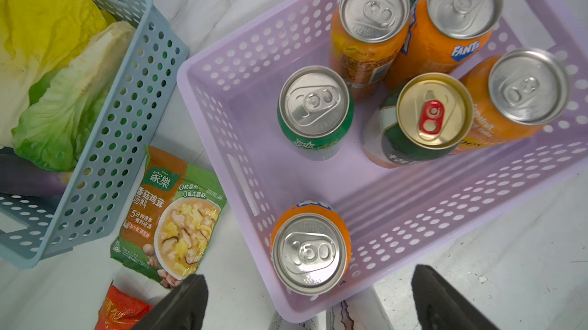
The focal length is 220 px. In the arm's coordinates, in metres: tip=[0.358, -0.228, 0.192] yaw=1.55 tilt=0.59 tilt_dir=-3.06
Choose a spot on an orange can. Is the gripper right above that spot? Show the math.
Orange can: pixel (310, 251)
Spot straight below the gripper: (303, 243)
Error right in the picture ≈ 0.005 m
Error up in the picture ≈ -0.006 m
Picture right, in the arm's axes = (cos(yaw), sin(yaw)) = (cos(1.55), sin(1.55)) = (0.021, 1.000)
Picture up, in the arm's axes = (-sin(yaw), cos(yaw)) = (-1.000, 0.021)
Move = error right * picture right + error up * picture up = 0.005 * (0.021, 1.000) + (-0.006) * (-1.000, 0.021) = (0.006, 0.005) m
Goal = tip + move = (0.358, -0.228) + (0.006, 0.005) = (0.364, -0.223) m
Distance to move = sqrt(0.006^2 + 0.005^2) = 0.008 m
Lined up (within 0.02 m)? 0.008 < 0.02, so yes
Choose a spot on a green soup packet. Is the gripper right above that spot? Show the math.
Green soup packet: pixel (170, 214)
Spot straight below the gripper: (303, 243)
Error right in the picture ≈ -0.176 m
Error up in the picture ≈ 0.006 m
Picture right, in the arm's axes = (cos(yaw), sin(yaw)) = (cos(1.55), sin(1.55)) = (0.021, 1.000)
Picture up, in the arm's axes = (-sin(yaw), cos(yaw)) = (-1.000, 0.021)
Move = error right * picture right + error up * picture up = -0.176 * (0.021, 1.000) + 0.006 * (-1.000, 0.021) = (-0.010, -0.176) m
Goal = tip + move = (0.358, -0.228) + (-0.010, -0.176) = (0.348, -0.404) m
Distance to move = sqrt((-0.010)^2 + (-0.176)^2) = 0.176 m
Lined up (within 0.02 m)? 0.176 >= 0.02, so no
